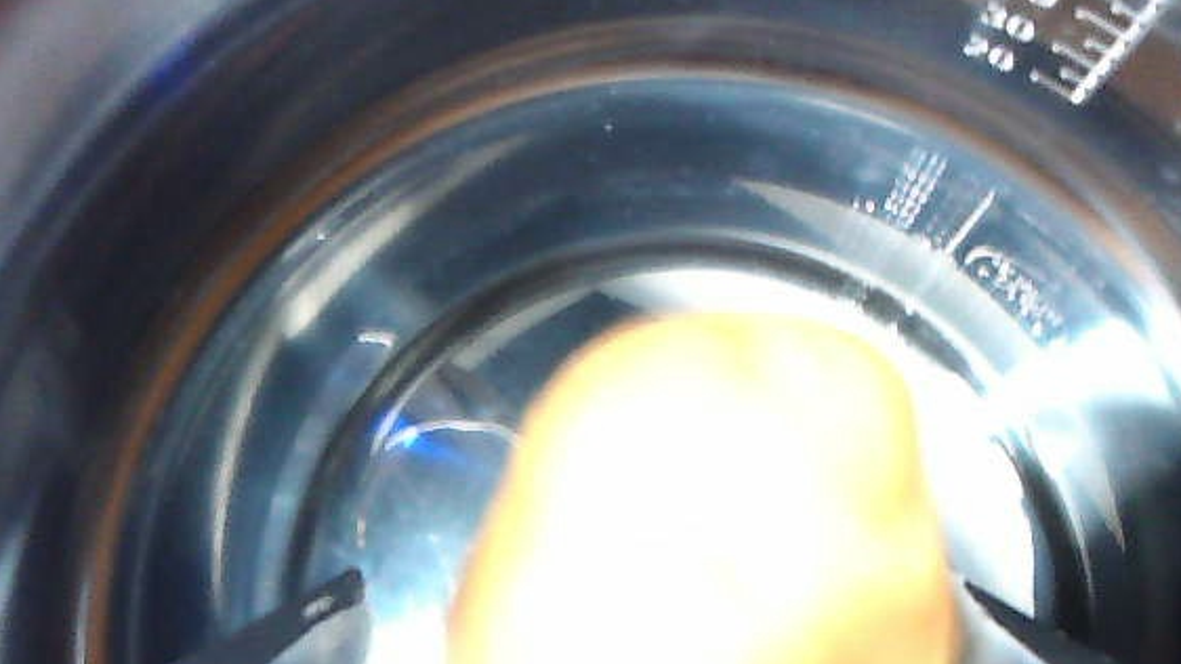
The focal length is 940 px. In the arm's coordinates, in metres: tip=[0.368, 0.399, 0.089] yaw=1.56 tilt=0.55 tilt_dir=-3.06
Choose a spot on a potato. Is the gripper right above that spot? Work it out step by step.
Potato: pixel (698, 627)
Going straight down, the gripper lands at: (650, 594)
Error right in the image ≈ 0.007 m
Error up in the image ≈ -0.003 m
Image right, in the arm's axes = (cos(yaw), sin(yaw)) = (cos(1.56), sin(1.56)) = (0.011, 1.000)
Image up, in the arm's axes = (-sin(yaw), cos(yaw)) = (-1.000, 0.011)
Move = error right × image right + error up × image up = 0.007 × (0.011, 1.000) + (-0.003) × (-1.000, 0.011) = (0.003, 0.007) m
Target = tip + move = (0.368, 0.399) + (0.003, 0.007) = (0.371, 0.406) m
Distance to move = √(0.003² + 0.007²) = 0.008 m
Lined up (within 0.02 m)? 0.008 < 0.02, so yes
